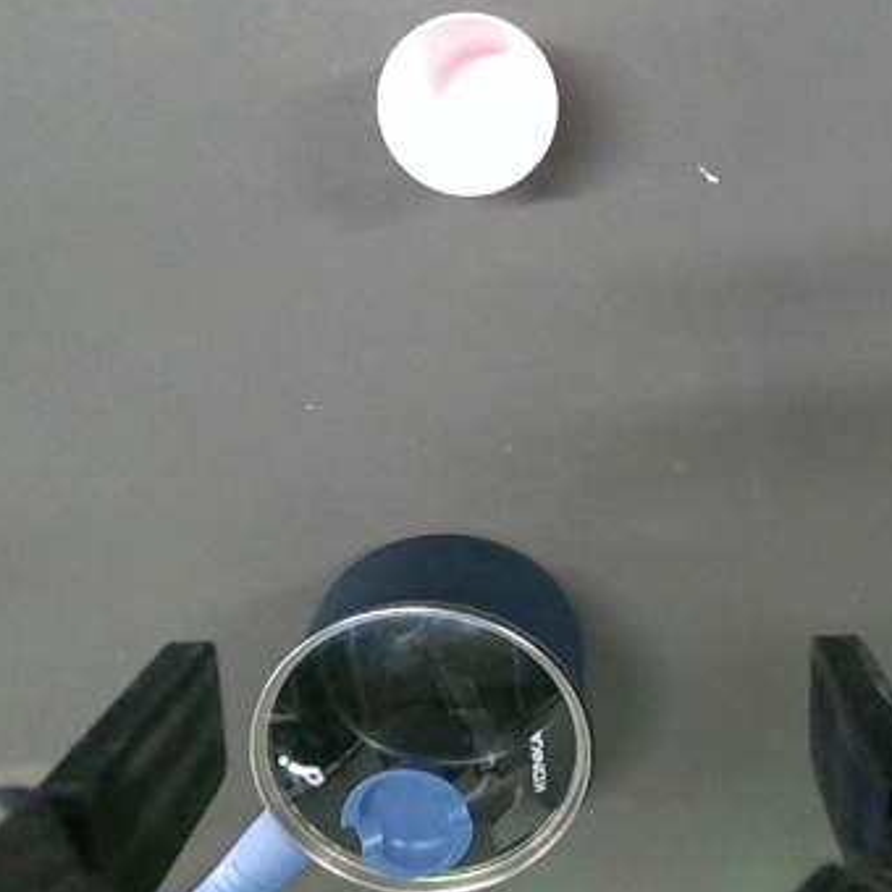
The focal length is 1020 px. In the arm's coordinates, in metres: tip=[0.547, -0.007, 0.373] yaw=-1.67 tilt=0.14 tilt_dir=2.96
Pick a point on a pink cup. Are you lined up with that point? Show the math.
Pink cup: pixel (468, 103)
Where the gripper would land: (571, 274)
Offset right in the picture: about -0.048 m
Offset up in the picture: about 0.089 m
Picture right, in the arm's axes = (cos(yaw), sin(yaw)) = (cos(-1.67), sin(-1.67)) = (-0.099, -0.995)
Picture up, in the arm's axes = (-sin(yaw), cos(yaw)) = (0.995, -0.099)
Move = offset right * picture right + offset up * picture up = -0.048 * (-0.099, -0.995) + 0.089 * (0.995, -0.099) = (0.093, 0.039) m
New position = tip + move = (0.547, -0.007) + (0.093, 0.039) = (0.640, 0.032) m
Distance to move = sqrt(0.093^2 + 0.039^2) = 0.101 m
Lined up (within 0.02 m)? 0.101 >= 0.02, so no
